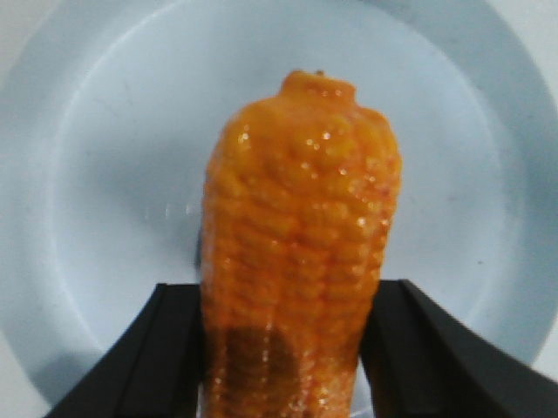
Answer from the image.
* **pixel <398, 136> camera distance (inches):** 6
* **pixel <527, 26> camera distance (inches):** 6
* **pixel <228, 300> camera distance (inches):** 4
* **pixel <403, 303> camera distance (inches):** 4
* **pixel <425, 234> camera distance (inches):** 6
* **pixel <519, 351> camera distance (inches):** 6
